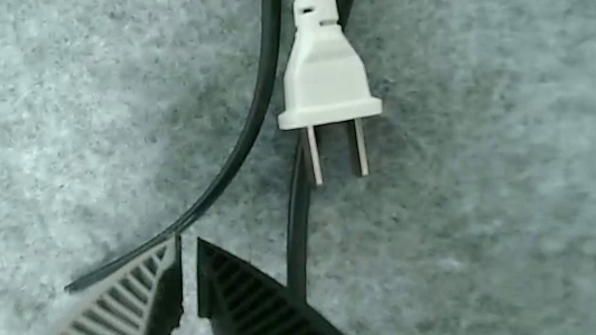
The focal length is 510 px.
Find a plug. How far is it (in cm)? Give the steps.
Pixel: (327, 90)
Edges: (286, 70), (366, 78)
Span in pixels = sqrt((366 - 286)^2 + (78 - 70)^2) = 80 px
Actual span ≈ 1.7 cm
Depth = focal length * actual span / span in pixels = 510 * 1.7 / 80 = 10.8 cm
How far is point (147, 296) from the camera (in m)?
0.094
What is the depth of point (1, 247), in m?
0.127
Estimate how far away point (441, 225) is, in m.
0.119
